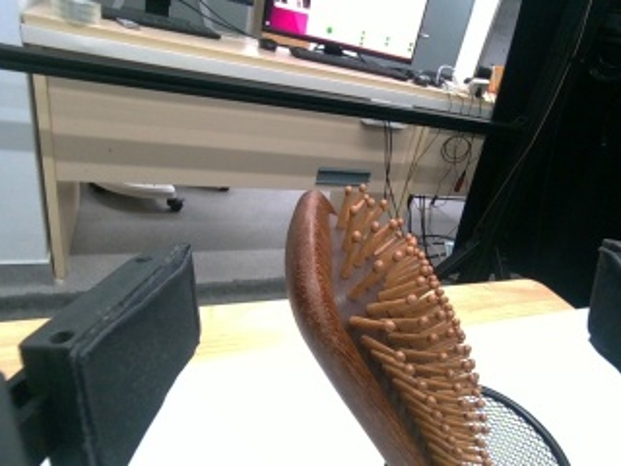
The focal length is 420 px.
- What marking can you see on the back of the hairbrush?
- It has a streaky wood grain running along it.
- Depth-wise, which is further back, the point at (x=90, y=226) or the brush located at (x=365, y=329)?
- Farther: the point at (x=90, y=226)
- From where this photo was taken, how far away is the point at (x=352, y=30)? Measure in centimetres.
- It's about 160.3cm away.
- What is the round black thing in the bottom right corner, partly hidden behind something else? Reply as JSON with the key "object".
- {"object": "wire mesh holder"}
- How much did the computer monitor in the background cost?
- I can't tell the monitor's price from a photo.
